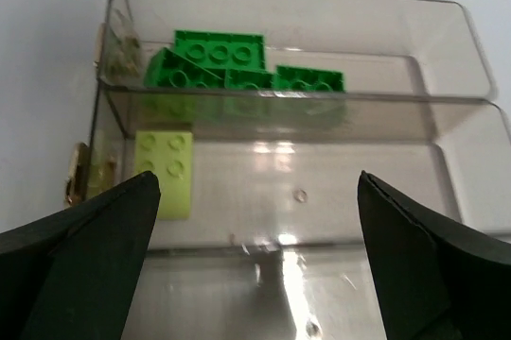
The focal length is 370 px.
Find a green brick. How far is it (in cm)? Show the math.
Pixel: (162, 153)
Edges: (163, 131), (163, 218)
Span in the image = 218 - 131 = 87 px
Actual span ≈ 5.0 cm
Depth = focal length × actual span / span in the image = 370 × 5.0 / 87 = 21.3 cm
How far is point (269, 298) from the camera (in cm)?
21.1
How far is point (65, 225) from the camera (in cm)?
8.9
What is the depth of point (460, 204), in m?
0.255
